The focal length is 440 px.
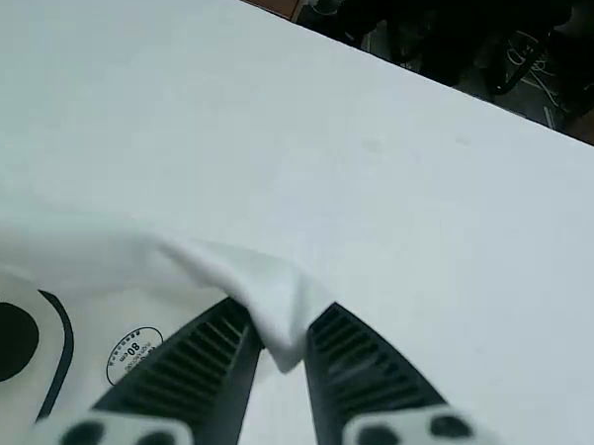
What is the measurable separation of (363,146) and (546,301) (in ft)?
0.621

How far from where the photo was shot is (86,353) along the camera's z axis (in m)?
0.231

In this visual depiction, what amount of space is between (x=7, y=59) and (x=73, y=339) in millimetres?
200

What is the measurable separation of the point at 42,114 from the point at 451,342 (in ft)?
1.013

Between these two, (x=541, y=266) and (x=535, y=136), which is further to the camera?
(x=535, y=136)

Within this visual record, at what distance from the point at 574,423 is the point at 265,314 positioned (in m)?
0.290

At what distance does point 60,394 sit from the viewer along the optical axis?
21.9cm

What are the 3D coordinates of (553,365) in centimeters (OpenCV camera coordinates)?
(18.6, 10.3, 31.9)

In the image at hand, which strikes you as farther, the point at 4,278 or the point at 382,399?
the point at 4,278

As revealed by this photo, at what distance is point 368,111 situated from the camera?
39.1 centimetres

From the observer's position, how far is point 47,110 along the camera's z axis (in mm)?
295

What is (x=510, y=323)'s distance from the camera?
0.325 metres

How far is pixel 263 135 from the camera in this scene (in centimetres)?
34.2

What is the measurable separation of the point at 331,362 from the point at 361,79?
0.351 meters

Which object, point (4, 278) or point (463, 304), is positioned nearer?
point (4, 278)

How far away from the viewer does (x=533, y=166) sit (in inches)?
16.69

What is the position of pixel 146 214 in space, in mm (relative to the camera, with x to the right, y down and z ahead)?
(-93, -5, 280)

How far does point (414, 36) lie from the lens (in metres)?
1.761

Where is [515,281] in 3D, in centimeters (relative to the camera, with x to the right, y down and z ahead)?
(17.2, 4.6, 34.7)

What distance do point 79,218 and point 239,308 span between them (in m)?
0.152

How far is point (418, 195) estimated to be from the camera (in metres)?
0.361

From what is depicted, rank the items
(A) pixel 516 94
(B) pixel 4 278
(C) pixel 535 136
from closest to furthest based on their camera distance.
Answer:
(B) pixel 4 278, (C) pixel 535 136, (A) pixel 516 94

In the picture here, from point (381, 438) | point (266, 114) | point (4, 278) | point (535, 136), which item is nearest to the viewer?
point (381, 438)
